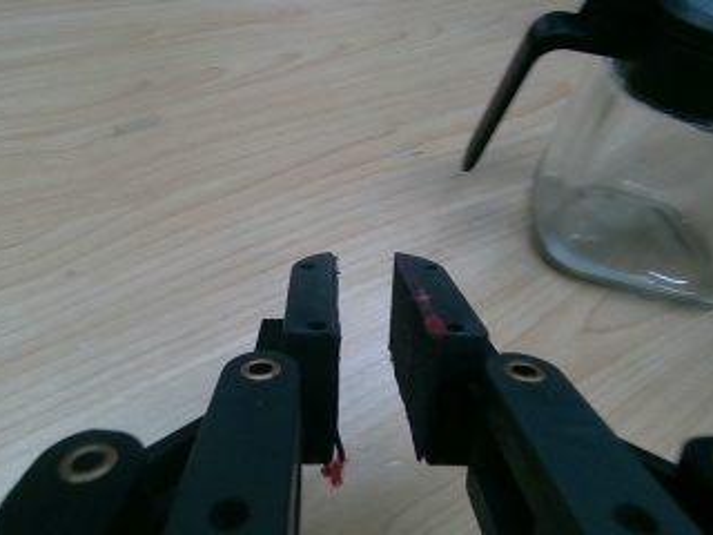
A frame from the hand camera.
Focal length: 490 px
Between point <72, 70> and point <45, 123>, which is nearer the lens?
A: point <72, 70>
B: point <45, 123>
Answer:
B
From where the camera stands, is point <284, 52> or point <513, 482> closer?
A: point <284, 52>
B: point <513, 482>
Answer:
B
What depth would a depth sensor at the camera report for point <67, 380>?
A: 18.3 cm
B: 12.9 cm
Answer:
B
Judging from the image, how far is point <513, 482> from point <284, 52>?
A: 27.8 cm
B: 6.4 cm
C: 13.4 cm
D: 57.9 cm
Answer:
A
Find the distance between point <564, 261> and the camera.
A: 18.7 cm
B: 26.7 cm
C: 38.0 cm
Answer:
A
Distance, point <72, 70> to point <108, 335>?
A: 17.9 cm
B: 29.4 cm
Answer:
A
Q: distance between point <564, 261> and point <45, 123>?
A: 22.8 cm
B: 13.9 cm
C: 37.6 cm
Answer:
A
